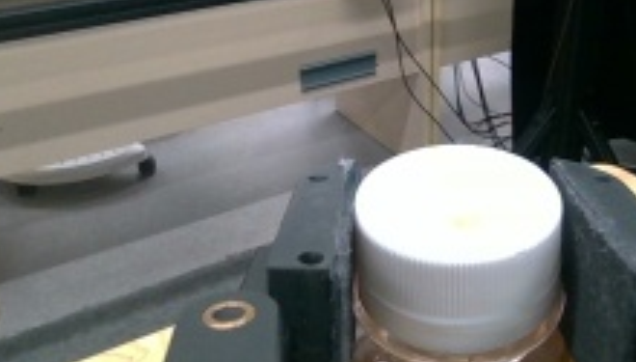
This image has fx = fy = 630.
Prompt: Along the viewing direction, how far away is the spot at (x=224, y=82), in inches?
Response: 57.4 in.

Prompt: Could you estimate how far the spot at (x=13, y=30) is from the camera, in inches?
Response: 36.7 in.

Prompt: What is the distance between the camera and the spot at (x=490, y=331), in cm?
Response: 7.5 cm.

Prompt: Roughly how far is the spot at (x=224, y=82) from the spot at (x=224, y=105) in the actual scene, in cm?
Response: 5.6 cm.

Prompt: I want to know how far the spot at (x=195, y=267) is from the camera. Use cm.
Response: 153.6 cm.

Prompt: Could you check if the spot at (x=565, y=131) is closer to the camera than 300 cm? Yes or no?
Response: Yes.

